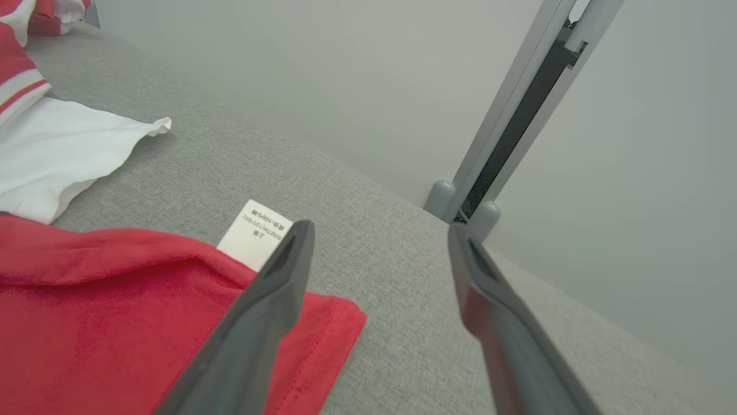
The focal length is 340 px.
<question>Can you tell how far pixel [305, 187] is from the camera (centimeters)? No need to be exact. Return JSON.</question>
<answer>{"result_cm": 27}</answer>
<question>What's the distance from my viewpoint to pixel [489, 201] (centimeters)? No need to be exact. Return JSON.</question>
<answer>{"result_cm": 57}</answer>
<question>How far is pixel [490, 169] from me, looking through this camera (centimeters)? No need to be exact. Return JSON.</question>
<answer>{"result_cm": 55}</answer>
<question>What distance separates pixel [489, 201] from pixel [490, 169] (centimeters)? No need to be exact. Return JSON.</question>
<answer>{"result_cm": 6}</answer>
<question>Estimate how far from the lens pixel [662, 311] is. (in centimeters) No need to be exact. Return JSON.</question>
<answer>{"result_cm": 48}</answer>
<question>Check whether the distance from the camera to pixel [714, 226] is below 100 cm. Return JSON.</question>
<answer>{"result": true}</answer>
